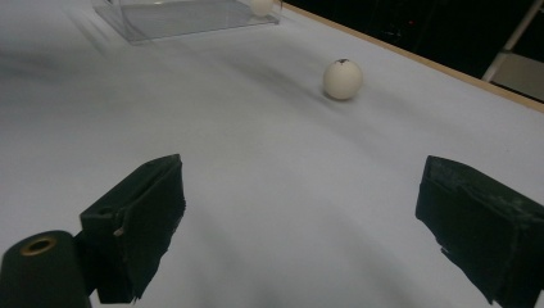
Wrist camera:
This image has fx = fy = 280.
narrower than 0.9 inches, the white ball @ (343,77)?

Nope.

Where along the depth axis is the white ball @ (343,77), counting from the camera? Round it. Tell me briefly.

Along the camera's viewing axis, the white ball @ (343,77) is 11 inches out.

